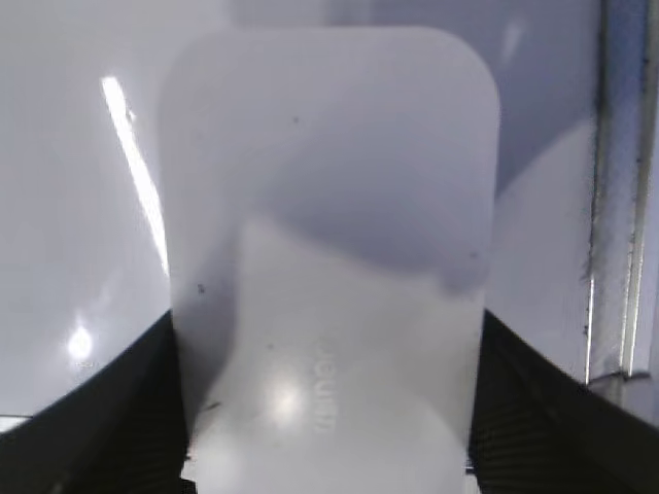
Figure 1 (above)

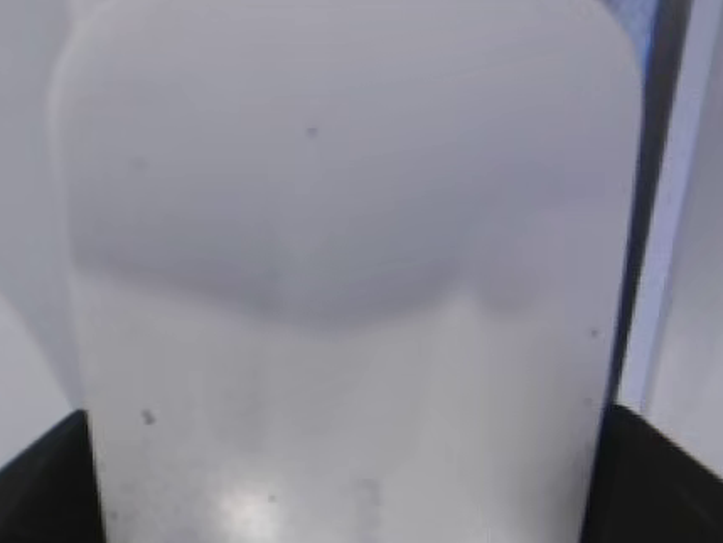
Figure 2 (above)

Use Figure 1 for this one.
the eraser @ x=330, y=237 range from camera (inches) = 4.0
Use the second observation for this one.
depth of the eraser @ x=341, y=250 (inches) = 3.7
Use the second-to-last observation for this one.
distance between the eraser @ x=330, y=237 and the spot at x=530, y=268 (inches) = 3.7
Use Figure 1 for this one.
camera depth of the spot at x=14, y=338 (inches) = 9.1
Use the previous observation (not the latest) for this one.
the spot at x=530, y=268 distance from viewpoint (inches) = 6.6
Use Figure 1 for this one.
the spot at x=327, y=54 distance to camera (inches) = 3.7
